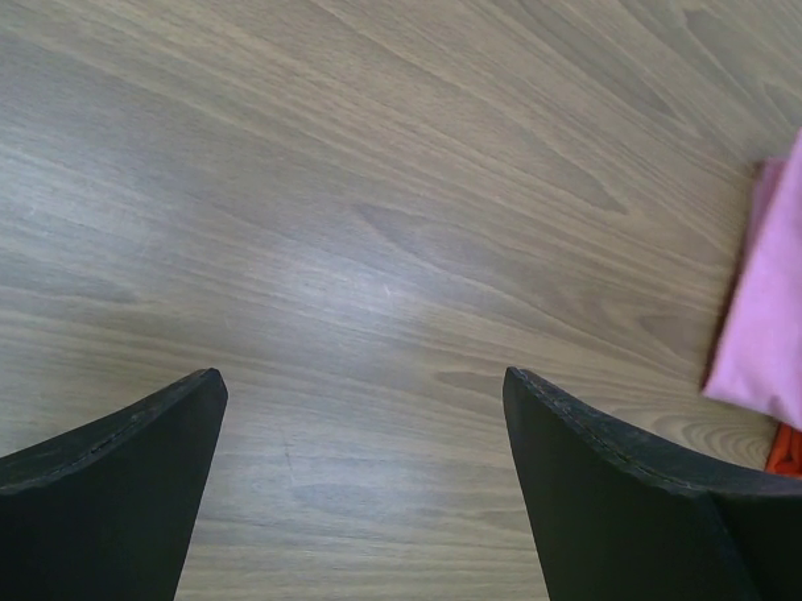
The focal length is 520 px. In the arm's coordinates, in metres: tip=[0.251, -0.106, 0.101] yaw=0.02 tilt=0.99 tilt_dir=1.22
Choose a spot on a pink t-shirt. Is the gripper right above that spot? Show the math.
Pink t-shirt: at (763, 303)
Spot straight below the gripper: (274, 362)
Offset right in the picture: about 0.388 m
Offset up in the picture: about 0.030 m
Picture right, in the arm's axes = (cos(yaw), sin(yaw)) = (cos(0.02), sin(0.02)) = (1.000, 0.020)
Picture up, in the arm's axes = (-sin(yaw), cos(yaw)) = (-0.020, 1.000)
Move = offset right * picture right + offset up * picture up = 0.388 * (1.000, 0.020) + 0.030 * (-0.020, 1.000) = (0.387, 0.038) m
New position = tip + move = (0.251, -0.106) + (0.387, 0.038) = (0.638, -0.068) m
Length of the move = sqrt(0.387^2 + 0.038^2) = 0.389 m
Lined up (within 0.02 m)? 0.389 >= 0.02, so no
